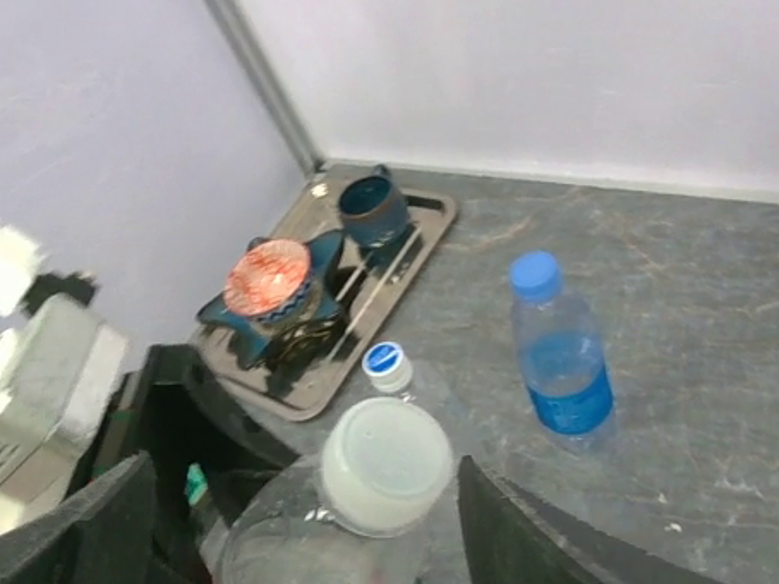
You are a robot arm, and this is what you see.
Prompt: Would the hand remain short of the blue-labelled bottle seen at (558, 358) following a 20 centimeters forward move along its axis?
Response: Yes.

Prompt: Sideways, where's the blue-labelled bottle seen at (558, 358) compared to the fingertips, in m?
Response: 0.182 meters right to line up with the blue-labelled bottle seen at (558, 358).

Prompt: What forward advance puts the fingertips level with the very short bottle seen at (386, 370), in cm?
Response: About 22.8 centimeters.

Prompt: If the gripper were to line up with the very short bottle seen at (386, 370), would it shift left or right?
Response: Looks like right.

